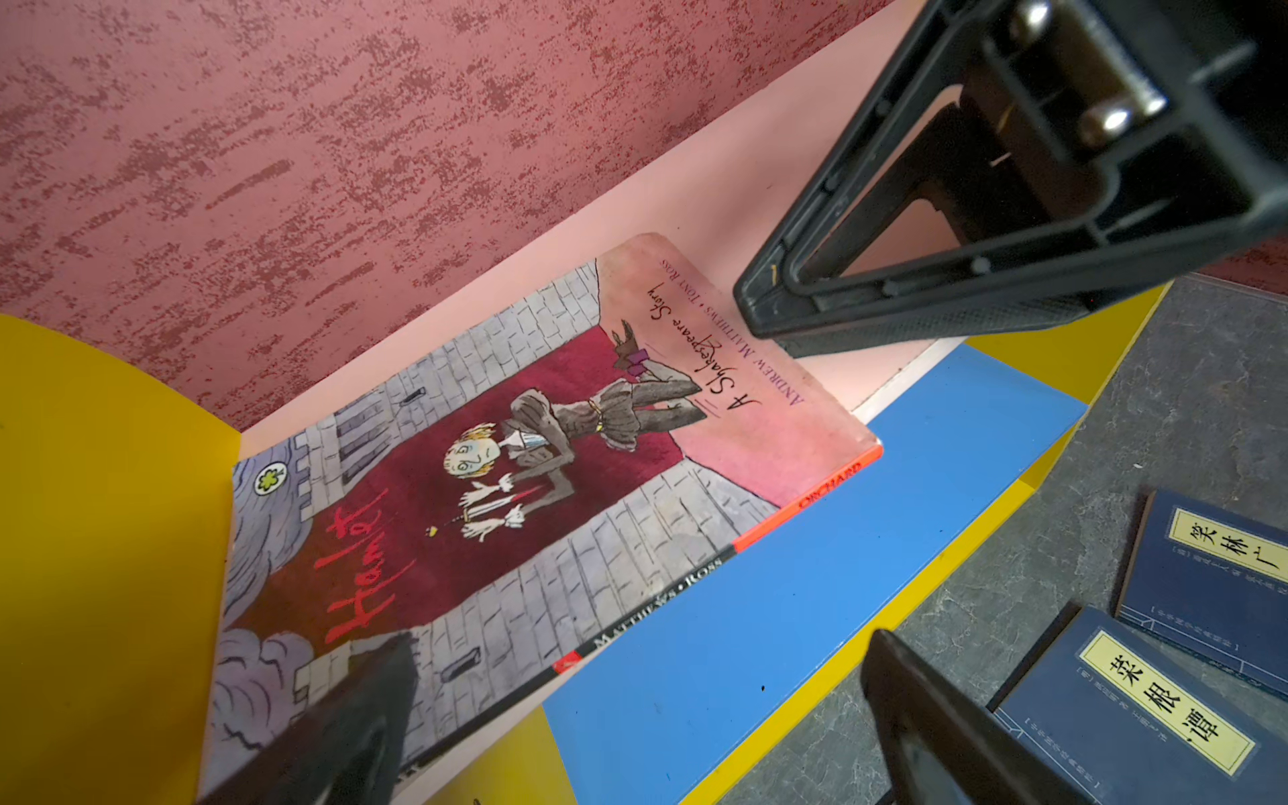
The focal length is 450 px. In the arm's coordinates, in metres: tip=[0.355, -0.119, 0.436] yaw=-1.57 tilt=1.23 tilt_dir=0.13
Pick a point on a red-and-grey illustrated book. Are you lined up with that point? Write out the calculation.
Red-and-grey illustrated book: pixel (558, 488)
Where the gripper would land if lowered straight down: (658, 681)
Offset right in the picture ≈ -0.031 m
Offset up in the picture ≈ 0.054 m
Picture right, in the arm's axes = (cos(yaw), sin(yaw)) = (cos(-1.57), sin(-1.57)) = (0.001, -1.000)
Picture up, in the arm's axes = (-sin(yaw), cos(yaw)) = (1.000, 0.001)
Move = offset right × picture right + offset up × picture up = -0.031 × (0.001, -1.000) + 0.054 × (1.000, 0.001) = (0.054, 0.031) m
Target = tip + move = (0.355, -0.119) + (0.054, 0.031) = (0.409, -0.088) m
Distance to move = √(0.054² + 0.031²) = 0.062 m
Lined up (within 0.02 m)? 0.062 ≥ 0.02, so no
